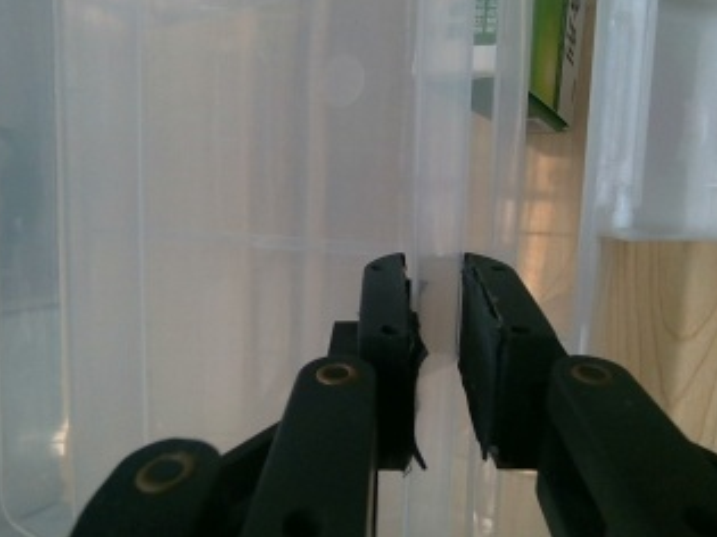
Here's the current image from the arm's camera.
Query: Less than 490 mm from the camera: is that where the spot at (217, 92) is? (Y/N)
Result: Y
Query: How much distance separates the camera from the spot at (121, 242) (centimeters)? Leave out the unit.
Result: 23.4
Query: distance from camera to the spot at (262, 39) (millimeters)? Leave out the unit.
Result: 187
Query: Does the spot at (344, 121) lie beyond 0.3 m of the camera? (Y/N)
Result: N
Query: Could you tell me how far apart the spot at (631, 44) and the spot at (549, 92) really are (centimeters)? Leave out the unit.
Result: 5.8
